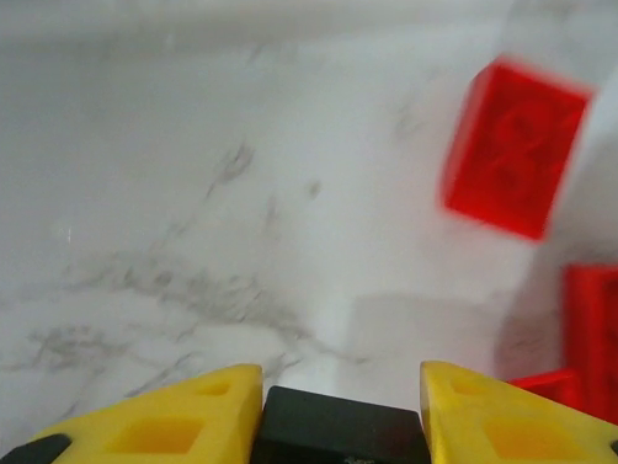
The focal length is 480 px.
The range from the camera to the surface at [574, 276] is six inches.
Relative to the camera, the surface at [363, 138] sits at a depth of six inches.
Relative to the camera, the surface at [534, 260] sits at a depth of six inches.
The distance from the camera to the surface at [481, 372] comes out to six inches.
